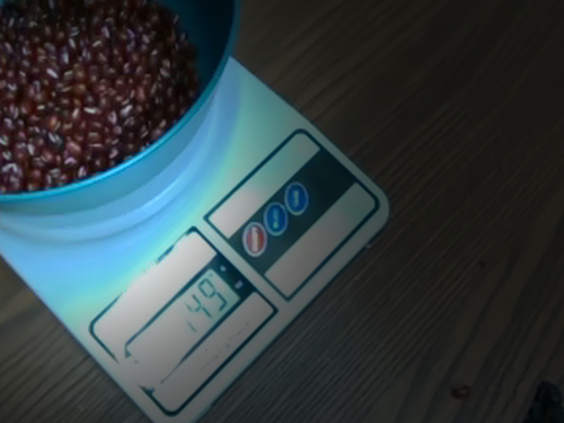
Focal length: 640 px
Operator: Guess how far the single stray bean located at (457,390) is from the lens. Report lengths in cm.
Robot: 29.9 cm
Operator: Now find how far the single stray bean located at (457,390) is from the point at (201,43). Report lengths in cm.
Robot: 19.8 cm
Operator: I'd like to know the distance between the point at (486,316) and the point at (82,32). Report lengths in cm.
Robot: 23.3 cm
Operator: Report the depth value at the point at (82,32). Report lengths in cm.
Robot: 28.7 cm
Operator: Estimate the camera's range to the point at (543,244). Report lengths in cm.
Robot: 32.7 cm
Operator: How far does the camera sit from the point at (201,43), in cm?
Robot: 28.9 cm
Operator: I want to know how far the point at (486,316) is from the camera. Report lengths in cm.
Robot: 31.2 cm
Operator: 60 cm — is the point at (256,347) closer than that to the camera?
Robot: yes
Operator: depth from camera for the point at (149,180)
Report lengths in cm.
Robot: 25.8 cm
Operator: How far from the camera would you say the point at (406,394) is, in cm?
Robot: 29.7 cm
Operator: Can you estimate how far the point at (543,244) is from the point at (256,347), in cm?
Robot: 15.3 cm
